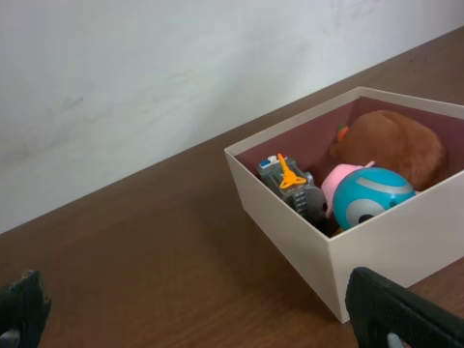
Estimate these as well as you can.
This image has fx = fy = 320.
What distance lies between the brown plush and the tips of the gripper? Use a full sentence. Right now, the brown plush is 28.4 centimeters from the gripper tips.
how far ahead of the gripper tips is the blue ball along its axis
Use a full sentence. The approach-axis offset between the TCP and the blue ball is 14.2 centimeters.
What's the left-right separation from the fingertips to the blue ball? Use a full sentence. Centering the tool tip on the blue ball calls for a sideways translation of 13.5 centimeters right.
